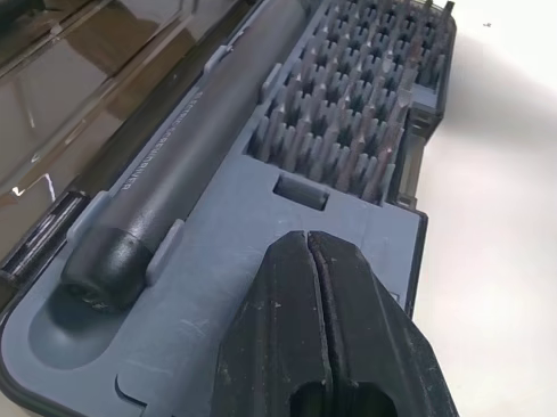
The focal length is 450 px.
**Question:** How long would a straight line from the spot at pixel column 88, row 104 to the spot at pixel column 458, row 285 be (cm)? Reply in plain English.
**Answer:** 14.0 centimeters

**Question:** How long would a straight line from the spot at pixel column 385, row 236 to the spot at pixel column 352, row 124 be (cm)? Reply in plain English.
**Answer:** 4.1 centimeters

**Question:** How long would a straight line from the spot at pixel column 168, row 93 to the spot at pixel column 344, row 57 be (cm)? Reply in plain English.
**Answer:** 6.5 centimeters

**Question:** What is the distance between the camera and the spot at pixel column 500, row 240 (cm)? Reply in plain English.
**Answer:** Its depth is about 15.8 centimeters.

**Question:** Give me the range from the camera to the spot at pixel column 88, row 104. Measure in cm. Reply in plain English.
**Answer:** About 15.8 centimeters.

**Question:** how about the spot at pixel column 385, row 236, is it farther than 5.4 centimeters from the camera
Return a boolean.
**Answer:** True

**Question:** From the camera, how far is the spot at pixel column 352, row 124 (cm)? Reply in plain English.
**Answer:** Approximately 14.2 centimeters.

